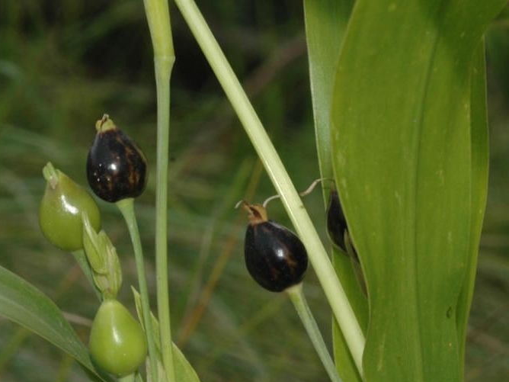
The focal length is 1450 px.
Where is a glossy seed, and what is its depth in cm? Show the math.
Position in the image: (273, 252)
Edge pixels: (248, 203), (290, 287)
Span in the image = sqrt((290 - 248)^2 + (287 - 203)^2) = 94 px
True span ≈ 1.2 cm
Distance from the camera = focal length * true span / span in the image = 1450 * 1.2 / 94 = 18.5 cm
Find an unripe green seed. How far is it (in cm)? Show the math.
Position in the image: (65, 210)
Edge pixels: (50, 163), (74, 250)
Span in the image = sqrt((74 - 50)^2 + (250 - 163)^2) = 90 px
True span ≈ 1.2 cm
Distance from the camera = focal length * true span / span in the image = 1450 * 1.2 / 90 = 19.3 cm
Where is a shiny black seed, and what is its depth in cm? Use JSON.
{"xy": [116, 166], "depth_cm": 19.3}
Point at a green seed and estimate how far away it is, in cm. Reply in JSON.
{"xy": [116, 340], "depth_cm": 18.5}
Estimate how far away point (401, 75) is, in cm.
17.5
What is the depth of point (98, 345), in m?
0.186
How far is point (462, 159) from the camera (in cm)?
18.6
